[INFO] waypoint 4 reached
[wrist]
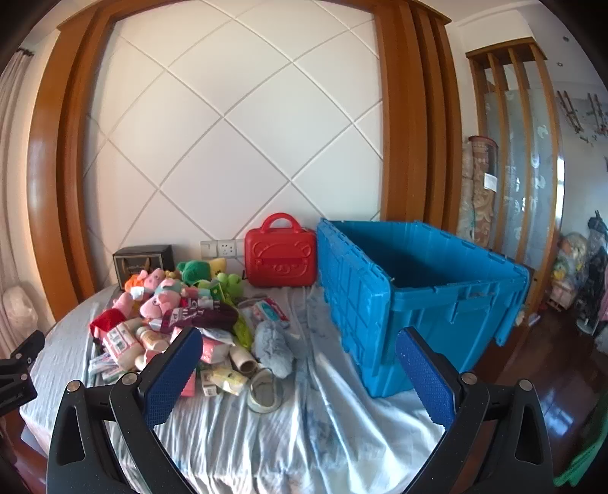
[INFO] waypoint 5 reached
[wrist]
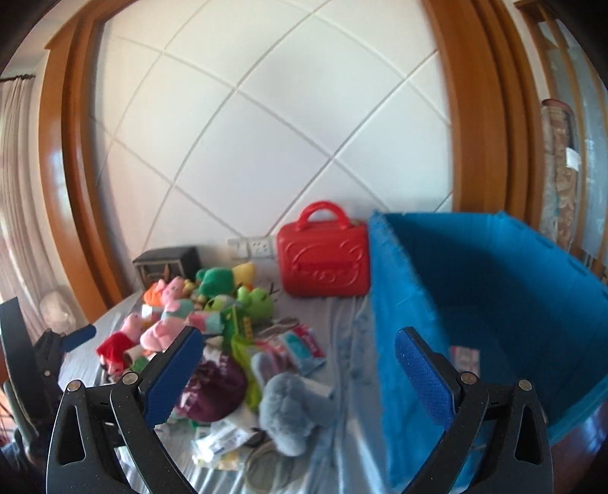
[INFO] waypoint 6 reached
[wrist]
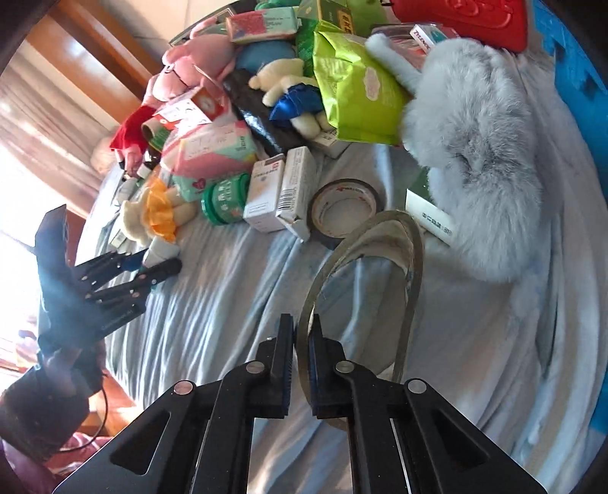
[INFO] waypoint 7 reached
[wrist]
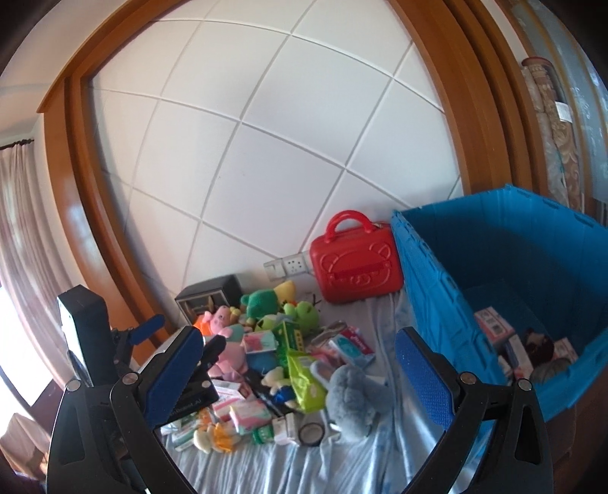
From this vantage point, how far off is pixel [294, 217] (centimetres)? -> 85.9
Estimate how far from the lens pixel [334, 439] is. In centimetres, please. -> 36.2
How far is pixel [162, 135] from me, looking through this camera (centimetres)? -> 75.5
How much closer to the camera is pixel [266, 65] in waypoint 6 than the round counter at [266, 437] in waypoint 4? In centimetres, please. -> 16.3
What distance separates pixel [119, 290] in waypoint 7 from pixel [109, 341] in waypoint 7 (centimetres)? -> 108.8
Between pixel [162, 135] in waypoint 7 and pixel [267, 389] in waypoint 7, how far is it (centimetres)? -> 100.0
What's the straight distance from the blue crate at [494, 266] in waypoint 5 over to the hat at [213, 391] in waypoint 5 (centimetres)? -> 74.7
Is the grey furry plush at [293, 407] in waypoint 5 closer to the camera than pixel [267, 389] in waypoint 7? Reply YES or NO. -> YES
